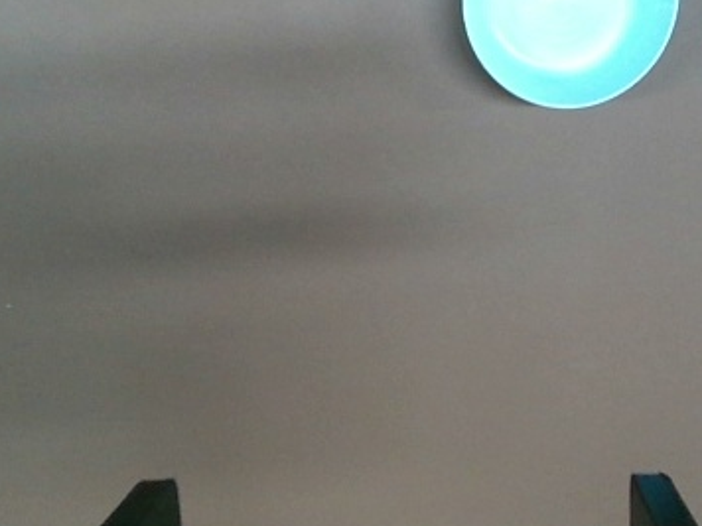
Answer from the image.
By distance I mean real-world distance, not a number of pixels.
> Let me check the distance from pixel (655, 81) to pixel (677, 452).
26.6 centimetres
> 30 centimetres: is pixel (223, 261) farther than that from the camera? True or false?
true
> Can you tell how far pixel (468, 400) is from the camera?
53.2 centimetres
> Where along the depth axis is pixel (655, 81), counting from the camera?
44.5 centimetres
> Say the depth of pixel (70, 511).
59.5 centimetres
